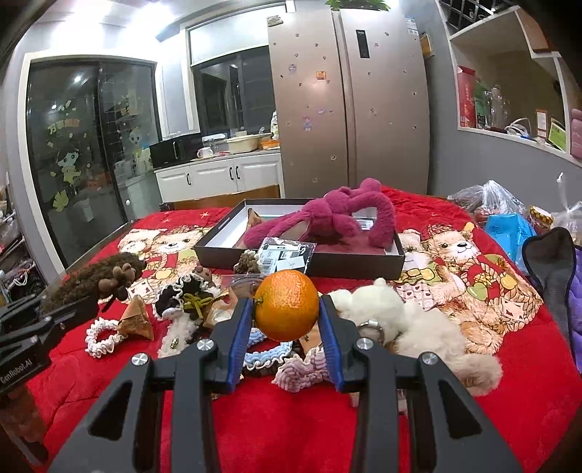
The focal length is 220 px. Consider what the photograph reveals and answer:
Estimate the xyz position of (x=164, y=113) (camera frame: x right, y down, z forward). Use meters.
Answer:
(-1.315, -1.413, 1.878)

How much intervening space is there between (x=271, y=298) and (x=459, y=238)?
0.380 m

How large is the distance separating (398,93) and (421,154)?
14.98 inches

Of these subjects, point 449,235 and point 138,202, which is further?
point 138,202

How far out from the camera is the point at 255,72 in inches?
65.64

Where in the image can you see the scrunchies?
[266, 355]

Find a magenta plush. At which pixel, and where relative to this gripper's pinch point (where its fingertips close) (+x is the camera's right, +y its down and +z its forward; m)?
(327,218), offset (0.064, -0.074, 0.213)

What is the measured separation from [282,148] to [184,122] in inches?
57.88

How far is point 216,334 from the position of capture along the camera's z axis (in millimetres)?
83

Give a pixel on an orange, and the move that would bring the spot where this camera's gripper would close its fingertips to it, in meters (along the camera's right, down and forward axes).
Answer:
(286, 305), offset (-0.001, -0.007, -0.025)

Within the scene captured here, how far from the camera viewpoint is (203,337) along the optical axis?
21.9 cm

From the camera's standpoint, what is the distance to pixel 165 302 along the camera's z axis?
0.741ft

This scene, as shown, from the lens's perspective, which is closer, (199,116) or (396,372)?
(396,372)

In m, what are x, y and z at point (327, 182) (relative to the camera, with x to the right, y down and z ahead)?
(0.250, -0.355, 1.267)

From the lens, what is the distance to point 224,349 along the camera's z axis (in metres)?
0.074

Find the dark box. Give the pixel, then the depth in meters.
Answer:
(359, 263), 0.278 meters

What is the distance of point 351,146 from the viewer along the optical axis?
1.130 metres

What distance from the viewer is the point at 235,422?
0.454ft

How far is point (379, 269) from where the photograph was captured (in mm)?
275

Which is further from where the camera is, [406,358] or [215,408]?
[215,408]

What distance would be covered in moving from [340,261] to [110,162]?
2061 mm
